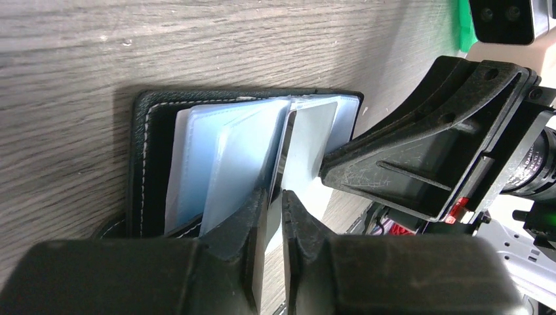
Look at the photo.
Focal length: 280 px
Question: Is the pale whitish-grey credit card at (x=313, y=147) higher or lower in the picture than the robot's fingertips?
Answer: Higher.

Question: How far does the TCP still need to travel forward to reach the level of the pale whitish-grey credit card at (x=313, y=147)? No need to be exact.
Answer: 3 centimetres.

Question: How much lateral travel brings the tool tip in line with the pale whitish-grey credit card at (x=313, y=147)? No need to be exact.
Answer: Right 2 centimetres.

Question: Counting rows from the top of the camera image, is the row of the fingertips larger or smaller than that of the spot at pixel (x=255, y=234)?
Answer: Smaller.

